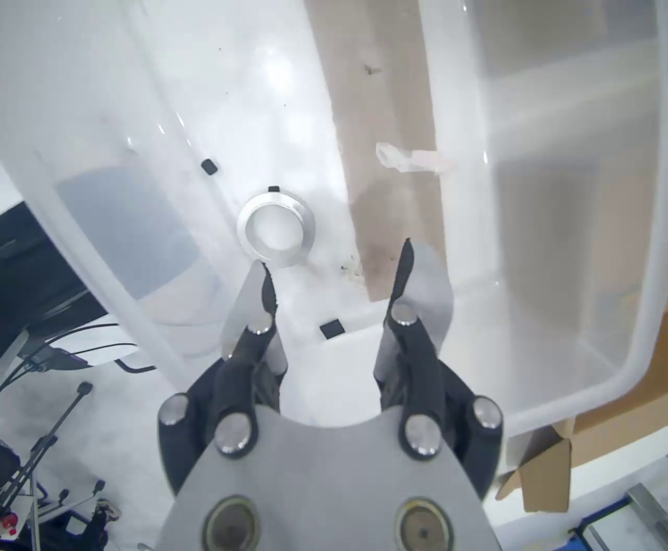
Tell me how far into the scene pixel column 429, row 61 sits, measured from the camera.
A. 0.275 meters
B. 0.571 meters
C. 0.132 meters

C

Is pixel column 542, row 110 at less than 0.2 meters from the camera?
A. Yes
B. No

A

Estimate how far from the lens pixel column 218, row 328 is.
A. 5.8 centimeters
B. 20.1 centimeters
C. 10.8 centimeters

B

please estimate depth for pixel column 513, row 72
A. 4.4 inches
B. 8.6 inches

A

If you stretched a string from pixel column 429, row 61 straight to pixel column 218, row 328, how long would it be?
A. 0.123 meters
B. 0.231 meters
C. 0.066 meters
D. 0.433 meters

B

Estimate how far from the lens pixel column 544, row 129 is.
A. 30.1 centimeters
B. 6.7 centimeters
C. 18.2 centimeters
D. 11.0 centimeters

D

